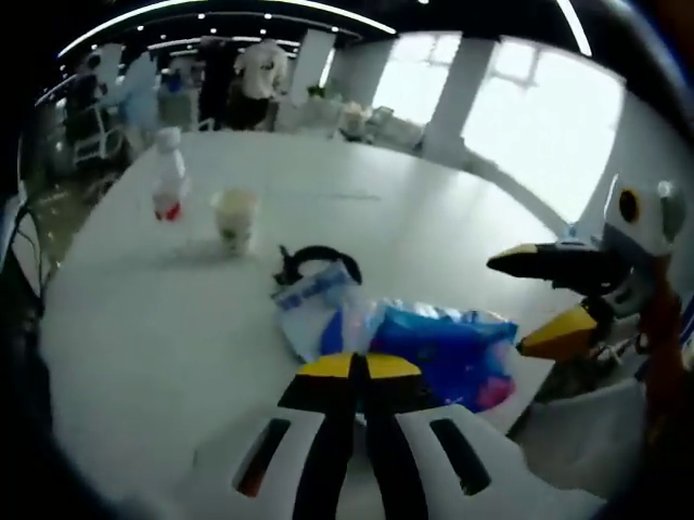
Input: How far into the scene is the blue tissue pack seen at (x=434, y=347), counting from the camera (meters)? Answer in a sentence.
Output: The distance between the lens and the blue tissue pack seen at (x=434, y=347) is 0.12 meters.
Input: I'd like the distance from the camera to the surface at (x=433, y=89). Give it in meters. Answer in a sentence.
Output: The surface at (x=433, y=89) has a depth from the camera of 2.59 meters.
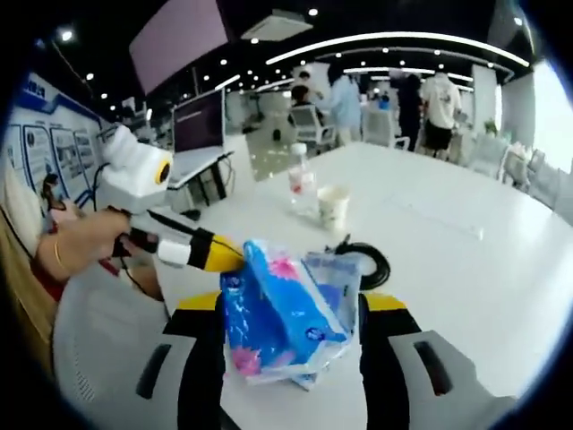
Input: How far into the scene is the tissue pack seen at (x=278, y=310), counting from the camera (meters)? Answer in a sentence.
Output: The distance between the lens and the tissue pack seen at (x=278, y=310) is 0.14 meters.
Input: I'd like the distance from the camera to the surface at (x=202, y=305). Give it in meters. Answer in a sentence.
Output: The surface at (x=202, y=305) has a depth from the camera of 0.09 meters.
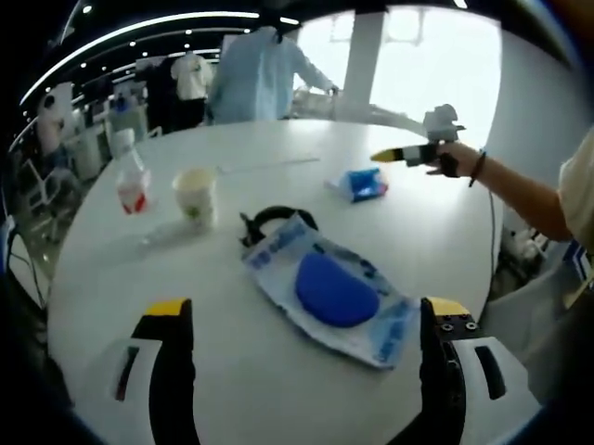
Input: How far into the scene is the blue-disc pouch seen at (x=330, y=286), counting from the camera (meters)? Answer in a sentence.
Output: The distance between the lens and the blue-disc pouch seen at (x=330, y=286) is 0.22 meters.
Input: I'd like the distance from the camera to the blue wipes pack seen at (x=360, y=184). Give it in meters. Answer in a sentence.
Output: The blue wipes pack seen at (x=360, y=184) has a depth from the camera of 0.44 meters.
